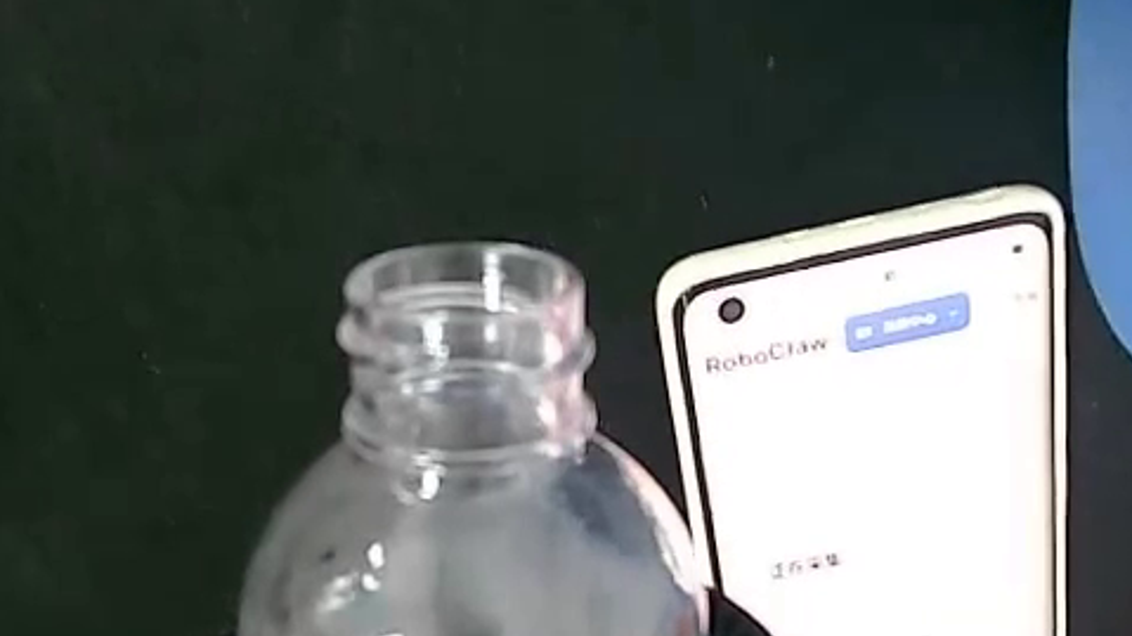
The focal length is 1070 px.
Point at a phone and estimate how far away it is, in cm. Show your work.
Location: (866, 370)
Endpoints: (695, 536), (1062, 536)
Apparent span = 1062 - 695 = 367 px
Actual span ~ 7.8 cm
Distance from the camera = focal length * actual span / apparent span = 1070 * 7.8 / 367 = 22.7 cm
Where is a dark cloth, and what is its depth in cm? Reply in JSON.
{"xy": [100, 145], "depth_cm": 18.8}
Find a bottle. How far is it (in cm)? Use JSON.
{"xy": [473, 613], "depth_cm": 10.1}
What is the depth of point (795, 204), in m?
0.200
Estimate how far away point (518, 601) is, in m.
0.101
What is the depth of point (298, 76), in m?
0.186
